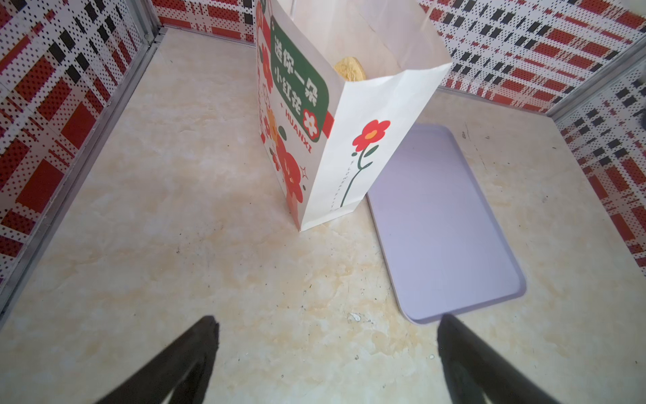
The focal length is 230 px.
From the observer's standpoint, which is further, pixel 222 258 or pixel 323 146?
pixel 222 258

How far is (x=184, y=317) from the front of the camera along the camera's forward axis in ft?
0.95

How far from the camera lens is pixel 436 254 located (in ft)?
1.34

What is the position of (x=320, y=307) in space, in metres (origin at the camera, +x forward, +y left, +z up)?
(0.332, 0.012, -0.148)

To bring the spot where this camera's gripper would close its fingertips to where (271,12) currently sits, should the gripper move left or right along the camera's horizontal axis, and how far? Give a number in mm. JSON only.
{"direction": "left", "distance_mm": 51}

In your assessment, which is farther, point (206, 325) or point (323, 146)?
point (323, 146)

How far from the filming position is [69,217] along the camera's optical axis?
0.31 m

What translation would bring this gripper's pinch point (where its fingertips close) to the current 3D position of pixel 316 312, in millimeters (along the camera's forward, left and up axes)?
(234, 16, -102)

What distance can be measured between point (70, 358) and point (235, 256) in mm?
193

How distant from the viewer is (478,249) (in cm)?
43.3

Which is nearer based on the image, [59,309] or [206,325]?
[206,325]

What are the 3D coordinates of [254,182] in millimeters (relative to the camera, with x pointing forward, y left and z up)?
(395, 128, 28)

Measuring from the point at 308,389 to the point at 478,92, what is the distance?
843 millimetres

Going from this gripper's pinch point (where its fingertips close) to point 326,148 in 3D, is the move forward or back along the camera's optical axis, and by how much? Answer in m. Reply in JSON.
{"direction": "forward", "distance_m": 0.105}

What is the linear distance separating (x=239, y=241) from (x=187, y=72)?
36.4 centimetres

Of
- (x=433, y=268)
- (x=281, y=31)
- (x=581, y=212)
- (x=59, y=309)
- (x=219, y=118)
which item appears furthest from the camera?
(x=581, y=212)

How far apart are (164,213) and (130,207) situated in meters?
0.05

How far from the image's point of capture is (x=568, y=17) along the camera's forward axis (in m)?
0.54

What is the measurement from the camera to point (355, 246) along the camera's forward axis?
385mm

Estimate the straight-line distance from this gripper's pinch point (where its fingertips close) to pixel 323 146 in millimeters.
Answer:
140

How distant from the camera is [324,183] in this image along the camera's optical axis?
10.30 inches

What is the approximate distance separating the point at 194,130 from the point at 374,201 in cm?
35.4

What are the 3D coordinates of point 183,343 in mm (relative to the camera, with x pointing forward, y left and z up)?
(80, 51, -47)

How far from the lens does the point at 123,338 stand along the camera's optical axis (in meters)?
0.27

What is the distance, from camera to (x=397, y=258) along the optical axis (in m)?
0.39

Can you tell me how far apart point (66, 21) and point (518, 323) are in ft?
2.86

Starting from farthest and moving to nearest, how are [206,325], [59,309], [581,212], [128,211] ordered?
[581,212] > [128,211] > [59,309] > [206,325]
